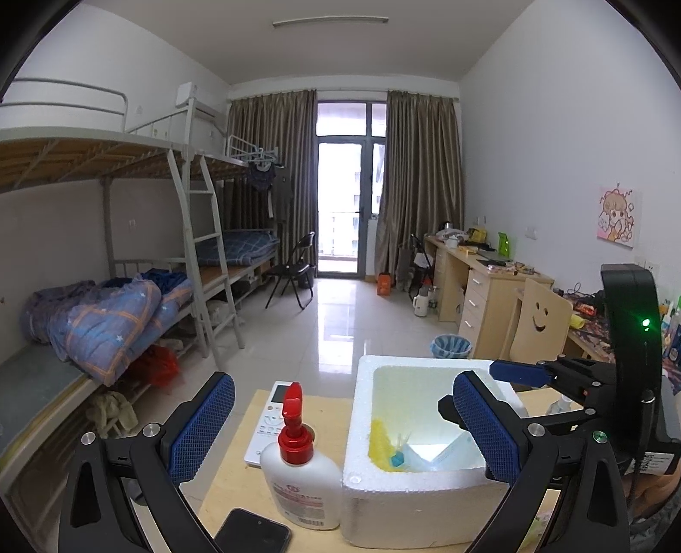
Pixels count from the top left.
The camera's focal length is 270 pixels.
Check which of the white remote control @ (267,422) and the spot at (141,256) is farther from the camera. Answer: The spot at (141,256), I'd say.
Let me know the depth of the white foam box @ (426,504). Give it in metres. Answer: Somewhere near 0.129 metres.
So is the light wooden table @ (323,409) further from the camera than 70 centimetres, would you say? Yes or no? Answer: no
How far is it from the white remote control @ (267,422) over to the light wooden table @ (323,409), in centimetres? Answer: Best guess: 10.3 centimetres.
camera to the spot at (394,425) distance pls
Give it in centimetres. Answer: Maybe 29.4 centimetres.
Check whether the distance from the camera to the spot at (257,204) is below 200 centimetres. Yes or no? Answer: no
